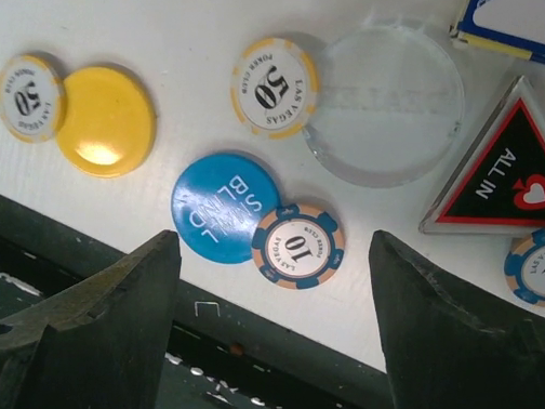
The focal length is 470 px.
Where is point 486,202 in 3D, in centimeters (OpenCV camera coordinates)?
(8.3, -0.1, 18.0)

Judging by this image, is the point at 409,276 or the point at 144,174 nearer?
the point at 409,276

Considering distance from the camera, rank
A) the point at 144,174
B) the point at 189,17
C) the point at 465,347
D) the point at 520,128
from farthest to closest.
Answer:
the point at 144,174 → the point at 189,17 → the point at 520,128 → the point at 465,347

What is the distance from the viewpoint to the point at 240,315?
0.806 feet

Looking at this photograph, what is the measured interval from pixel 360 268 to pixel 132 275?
126 mm

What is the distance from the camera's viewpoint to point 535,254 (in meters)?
0.178

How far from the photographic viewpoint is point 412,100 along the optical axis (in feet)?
0.590

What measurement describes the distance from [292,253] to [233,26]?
0.100 meters

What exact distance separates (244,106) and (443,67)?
3.14 inches

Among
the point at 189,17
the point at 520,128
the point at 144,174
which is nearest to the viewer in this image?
the point at 520,128

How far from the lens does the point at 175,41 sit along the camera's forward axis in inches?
7.76

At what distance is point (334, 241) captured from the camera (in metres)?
0.203

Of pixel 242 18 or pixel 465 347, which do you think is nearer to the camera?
pixel 465 347

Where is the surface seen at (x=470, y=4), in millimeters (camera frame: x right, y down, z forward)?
(66, -67, 151)

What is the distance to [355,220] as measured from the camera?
20.1 cm

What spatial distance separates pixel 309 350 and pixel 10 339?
192 millimetres

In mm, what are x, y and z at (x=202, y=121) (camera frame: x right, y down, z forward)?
(-31, -36, 204)

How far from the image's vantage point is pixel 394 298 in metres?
0.119

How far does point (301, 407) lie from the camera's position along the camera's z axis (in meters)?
0.238

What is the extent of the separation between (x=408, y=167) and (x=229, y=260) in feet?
0.291

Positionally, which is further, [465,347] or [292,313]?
[292,313]

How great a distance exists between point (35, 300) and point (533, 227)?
0.239m

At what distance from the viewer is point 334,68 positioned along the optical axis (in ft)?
0.602
